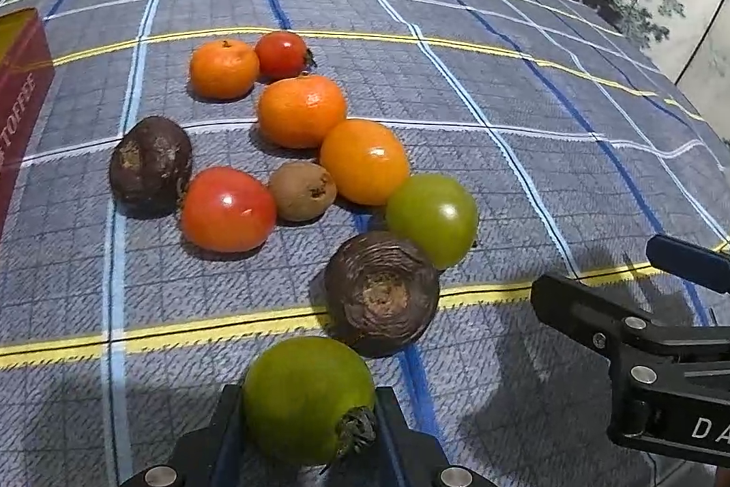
To get to the dark wrinkled fruit at (380,292), must the red tomato at (228,209) move right or left in the picture? -> right
What displacement of the small brown fruit at (301,190), in camera-frame left/right, up/down and forward/back, would make it coincide with the dark wrinkled fruit at (380,292)? -> right 2.5 cm / down 3.8 cm / back 2.1 cm
Would the green tomato at (308,399) be too wide for fingers opened to 2 cm? True or false? -> true
For reaching the small brown fruit at (301,190), does the green tomato at (308,399) go up or down in the picture? -> up
If the robot picked up the green tomato at (308,399) and carried it to the small brown fruit at (301,190), would that object end up farther from the camera or closer to it than where it started? -> farther
Please state how far the green tomato at (308,399) has to travel left/right, up/down and forward/back, in directions relative to the camera, to get to the red tomato at (228,209). -> left 2.7 cm / up 5.5 cm / forward 3.8 cm
In this gripper camera view, is the red tomato at (228,209) too wide to fit between fingers that open to 6 cm? True or false? -> false
